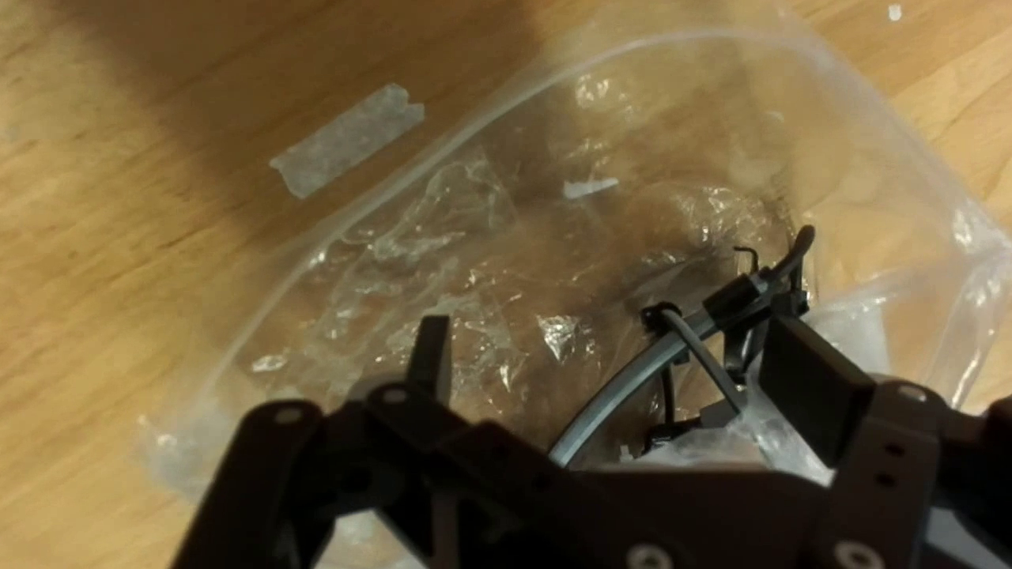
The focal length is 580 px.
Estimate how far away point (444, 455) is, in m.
0.09
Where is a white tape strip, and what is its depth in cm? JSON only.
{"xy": [370, 125], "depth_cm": 15.9}
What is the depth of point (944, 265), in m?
0.24
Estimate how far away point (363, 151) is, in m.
0.16
